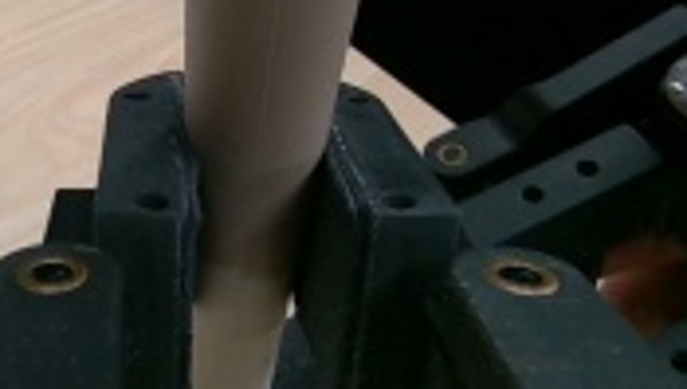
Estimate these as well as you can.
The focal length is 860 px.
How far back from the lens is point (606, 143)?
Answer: 0.158 meters.
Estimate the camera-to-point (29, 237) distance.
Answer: 0.283 meters.
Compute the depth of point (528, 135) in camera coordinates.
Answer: 0.159 meters.
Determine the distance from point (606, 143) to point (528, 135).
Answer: 0.013 meters.
